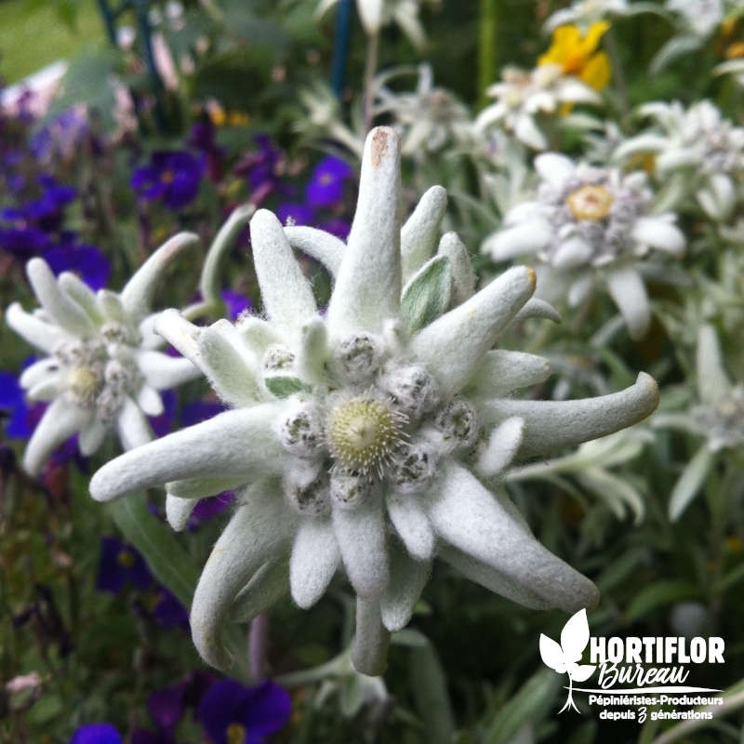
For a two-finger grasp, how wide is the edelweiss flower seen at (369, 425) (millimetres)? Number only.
56
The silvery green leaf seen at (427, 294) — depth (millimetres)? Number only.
145
